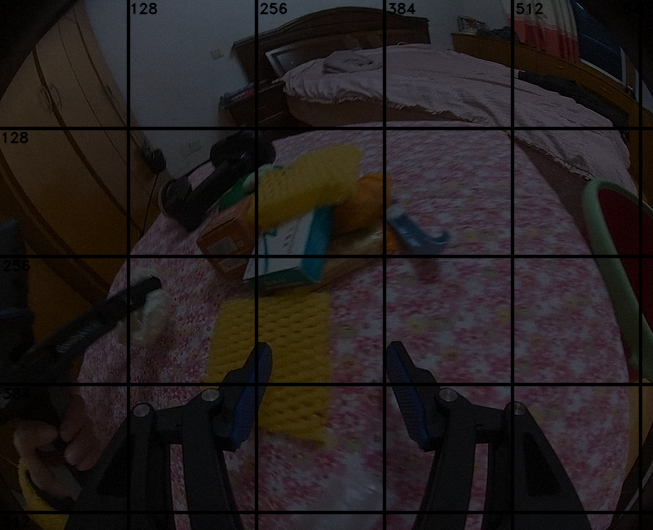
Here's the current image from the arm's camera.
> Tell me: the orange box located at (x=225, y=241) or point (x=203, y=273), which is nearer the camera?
The orange box located at (x=225, y=241)
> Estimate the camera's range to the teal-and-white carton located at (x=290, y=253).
About 140 millimetres
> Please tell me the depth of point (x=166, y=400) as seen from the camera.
About 155 millimetres
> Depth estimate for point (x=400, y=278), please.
About 166 millimetres
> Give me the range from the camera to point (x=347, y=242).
About 167 millimetres
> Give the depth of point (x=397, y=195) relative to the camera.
About 216 millimetres
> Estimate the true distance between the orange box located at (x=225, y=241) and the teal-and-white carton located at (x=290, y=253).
About 61 millimetres
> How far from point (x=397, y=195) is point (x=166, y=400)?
About 269 millimetres
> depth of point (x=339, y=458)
About 111 millimetres
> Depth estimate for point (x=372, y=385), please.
About 131 millimetres
